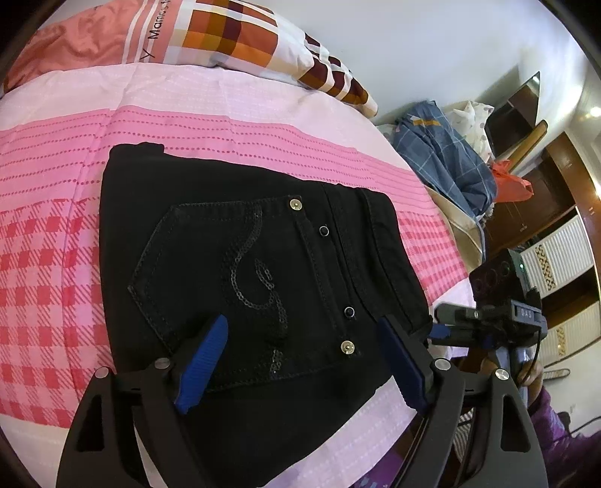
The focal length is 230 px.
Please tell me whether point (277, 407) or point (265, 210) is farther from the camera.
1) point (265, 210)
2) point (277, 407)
1) point (265, 210)
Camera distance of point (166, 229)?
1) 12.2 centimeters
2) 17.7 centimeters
1) 12.2 centimeters
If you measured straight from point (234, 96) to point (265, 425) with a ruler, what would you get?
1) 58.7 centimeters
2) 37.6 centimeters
2) 37.6 centimeters
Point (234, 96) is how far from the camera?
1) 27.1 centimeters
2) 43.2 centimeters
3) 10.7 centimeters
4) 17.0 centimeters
1) 27.1 centimeters
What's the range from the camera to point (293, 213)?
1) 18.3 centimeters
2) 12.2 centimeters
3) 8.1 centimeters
1) 18.3 centimeters
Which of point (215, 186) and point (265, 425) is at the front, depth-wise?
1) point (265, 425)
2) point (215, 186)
1) point (265, 425)
